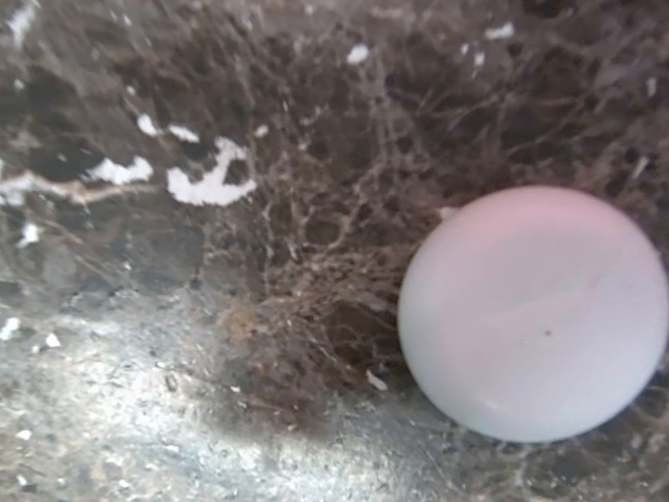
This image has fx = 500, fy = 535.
Along the viewing direction, how far away is the point at (x=80, y=319)? In cm, please. Round it. Write numbers in words.
Answer:
Twelve centimetres.
The point at (x=589, y=492) and the point at (x=73, y=159): which one is nearer to the camera?
Answer:
The point at (x=73, y=159).
how far away is the point at (x=641, y=483) from the camera in this shot
In cm, please. Round it. Write numbers in words.
Answer:
Fourteen centimetres.
From the camera, how far is the point at (x=4, y=422)? In cm, please. Round it. Write numbers in words.
Answer:
Twelve centimetres.
Estimate the camera's range to the point at (x=655, y=160). In cm, please. Round it. Write numbers in words.
Answer:
Thirteen centimetres.
Estimate the true distance between the point at (x=285, y=151) and the point at (x=641, y=483). In cm, please. Round it. Write numbers in words.
Answer:
Eleven centimetres.
How far does the point at (x=285, y=151) lie from the point of view of this shot? In cm, please. Round it. Write numbers in words.
Answer:
Twelve centimetres.
